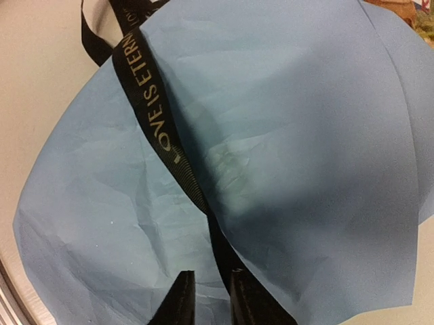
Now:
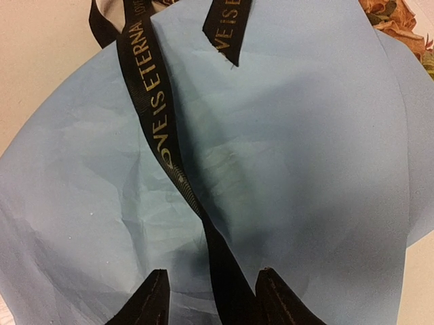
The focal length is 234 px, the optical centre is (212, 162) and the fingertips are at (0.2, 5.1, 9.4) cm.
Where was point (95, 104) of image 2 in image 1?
[99, 124]
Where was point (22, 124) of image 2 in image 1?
[38, 152]
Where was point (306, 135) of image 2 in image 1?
[297, 124]
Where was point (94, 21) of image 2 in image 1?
[87, 41]
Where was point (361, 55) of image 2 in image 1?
[346, 32]
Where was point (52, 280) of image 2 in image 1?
[86, 285]
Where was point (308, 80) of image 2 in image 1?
[293, 68]
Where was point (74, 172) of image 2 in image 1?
[91, 188]
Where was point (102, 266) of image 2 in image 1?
[127, 267]
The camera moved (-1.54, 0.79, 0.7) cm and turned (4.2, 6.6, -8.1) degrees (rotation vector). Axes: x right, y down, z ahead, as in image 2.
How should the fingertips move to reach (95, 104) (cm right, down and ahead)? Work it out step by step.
In image 1: (99, 124)
Lens distortion: too large to triangulate
Depth by eye ~ 12.1 cm
Right of the camera ~ -6.7 cm
Down from the camera ~ -3.4 cm
From the fingertips = (right, down, depth) - fingertips = (-6.7, -3.4, 12.1) - (0.2, 5.1, 9.4) = (-6.9, -8.5, 2.7) cm
Would closing now pinch that exact spot? no
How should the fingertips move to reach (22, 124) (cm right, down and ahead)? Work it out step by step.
In image 1: (38, 152)
Lens distortion: too large to triangulate
Depth by eye ~ 15.3 cm
Right of the camera ~ -16.2 cm
Down from the camera ~ -3.3 cm
From the fingertips = (right, down, depth) - fingertips = (-16.2, -3.3, 15.3) - (0.2, 5.1, 9.4) = (-16.4, -8.4, 5.9) cm
Would closing now pinch that exact spot? no
